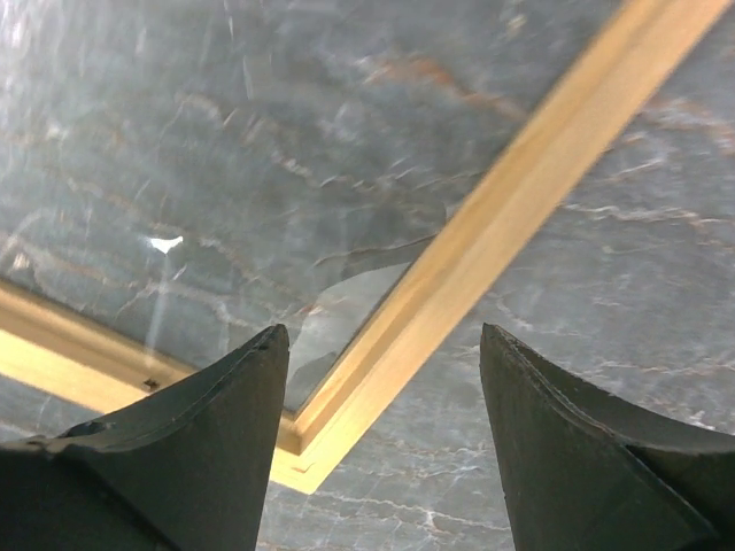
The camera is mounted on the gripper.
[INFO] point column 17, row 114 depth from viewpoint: 14 centimetres
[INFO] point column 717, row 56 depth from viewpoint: 16 centimetres
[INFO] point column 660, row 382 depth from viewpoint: 22 centimetres
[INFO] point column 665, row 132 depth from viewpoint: 17 centimetres
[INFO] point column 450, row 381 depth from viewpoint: 20 centimetres
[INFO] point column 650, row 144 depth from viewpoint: 17 centimetres
